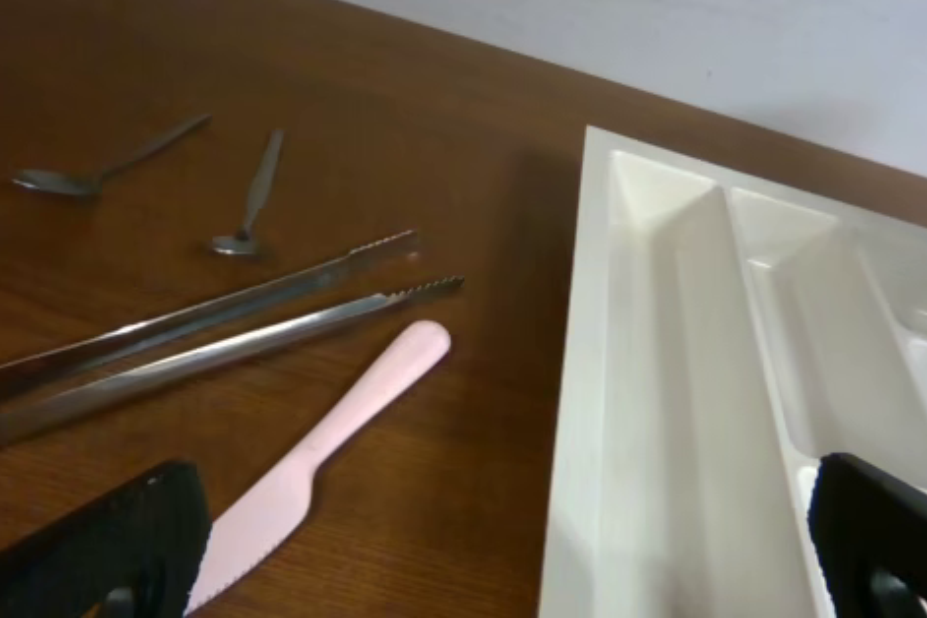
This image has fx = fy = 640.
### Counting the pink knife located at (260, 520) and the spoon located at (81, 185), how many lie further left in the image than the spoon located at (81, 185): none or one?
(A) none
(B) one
(A) none

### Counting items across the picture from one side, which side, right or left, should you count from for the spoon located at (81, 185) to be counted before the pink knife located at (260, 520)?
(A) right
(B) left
(B) left

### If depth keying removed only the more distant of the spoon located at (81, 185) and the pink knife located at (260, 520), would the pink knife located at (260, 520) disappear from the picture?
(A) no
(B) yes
(A) no

